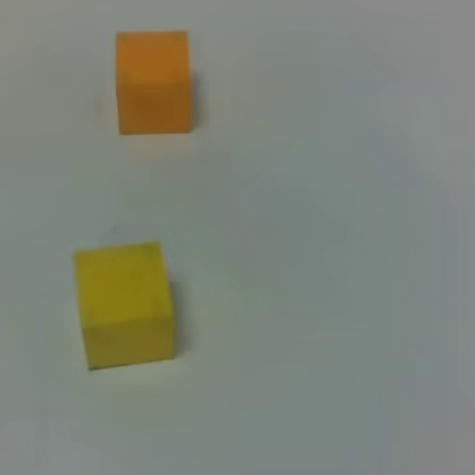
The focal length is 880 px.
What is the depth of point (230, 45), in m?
0.556
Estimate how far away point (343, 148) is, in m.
0.500
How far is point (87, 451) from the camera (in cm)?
38.3
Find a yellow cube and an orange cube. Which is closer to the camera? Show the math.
Yellow cube: pixel (124, 304), depth ≈ 38.2 cm
Orange cube: pixel (153, 83), depth ≈ 46.9 cm
Comparison: 38.2 < 46.9
Answer: yellow cube
